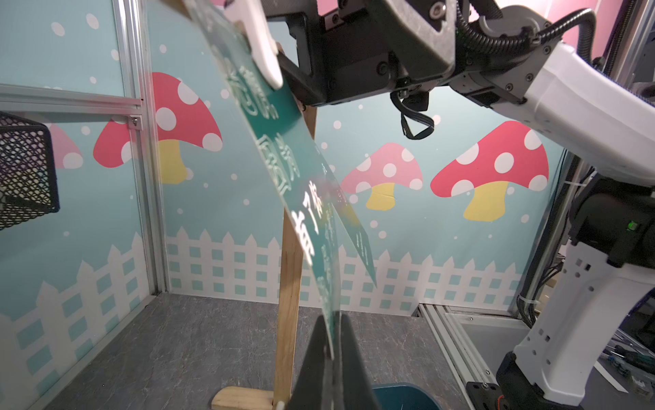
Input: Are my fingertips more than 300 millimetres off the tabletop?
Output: yes
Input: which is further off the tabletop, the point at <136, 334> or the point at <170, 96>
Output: It's the point at <170, 96>.
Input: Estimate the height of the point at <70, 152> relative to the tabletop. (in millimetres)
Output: It's 344 millimetres up.
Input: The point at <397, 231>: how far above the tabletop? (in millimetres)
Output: It's 204 millimetres up.
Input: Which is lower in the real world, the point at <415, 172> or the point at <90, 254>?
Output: The point at <90, 254> is lower.
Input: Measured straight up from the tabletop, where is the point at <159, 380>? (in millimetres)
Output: Its height is 0 millimetres.
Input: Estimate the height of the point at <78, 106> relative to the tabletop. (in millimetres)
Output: Its height is 418 millimetres.
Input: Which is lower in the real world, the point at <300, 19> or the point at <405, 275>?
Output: The point at <405, 275> is lower.
